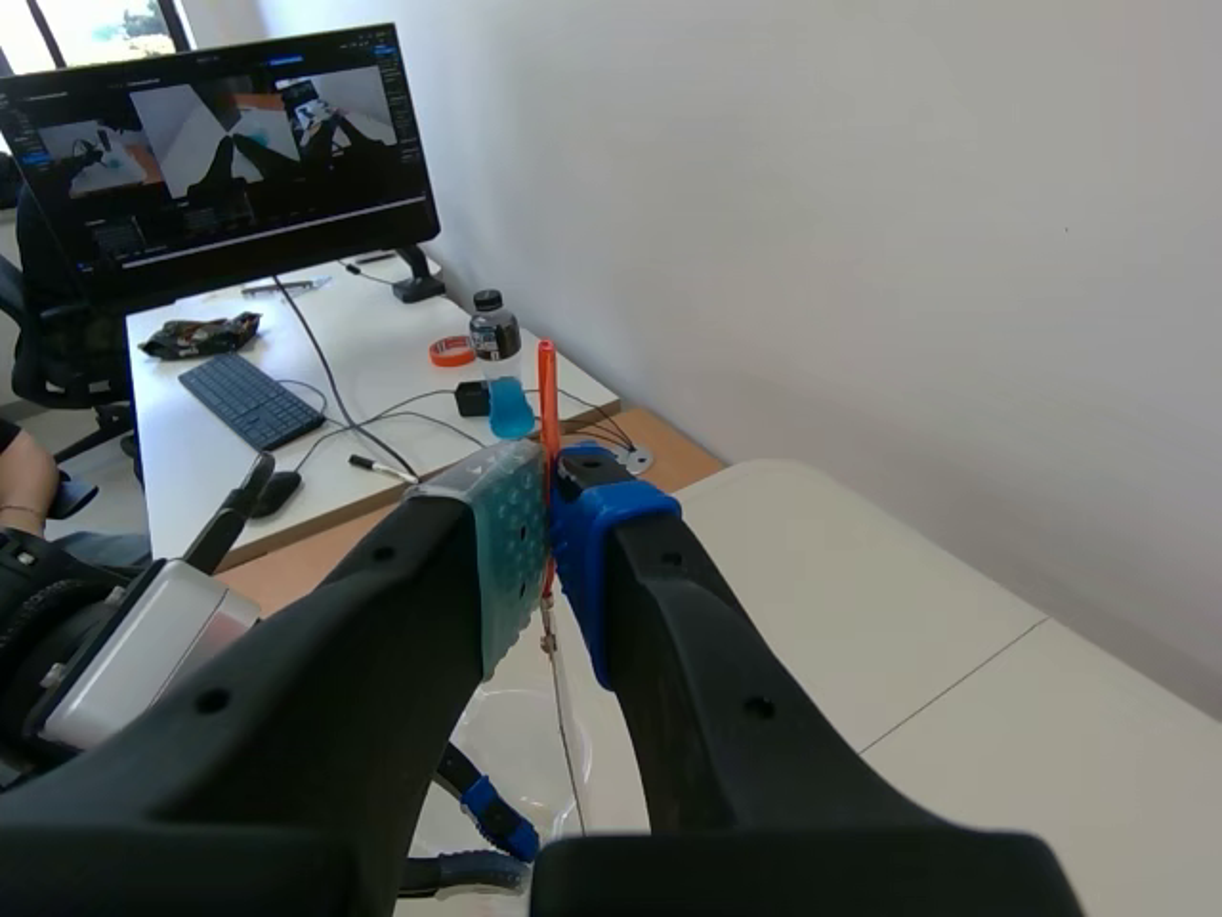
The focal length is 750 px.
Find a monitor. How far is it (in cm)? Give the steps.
Location: (201, 170)
Edges: (38, 201), (412, 117)
Span in the image = sqrt((412 - 38)^2 + (201 - 117)^2) = 383 px
Physical span ≈ 60.4 cm
Distance = focal length * physical span / span in the image = 750 * 60.4 / 383 = 118.3 cm
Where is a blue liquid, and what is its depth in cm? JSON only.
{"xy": [510, 419], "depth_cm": 115.6}
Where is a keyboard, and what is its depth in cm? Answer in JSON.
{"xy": [235, 390], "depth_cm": 133.7}
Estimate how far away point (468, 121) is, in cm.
137.6
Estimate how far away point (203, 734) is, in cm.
6.0
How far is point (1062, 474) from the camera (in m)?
0.631
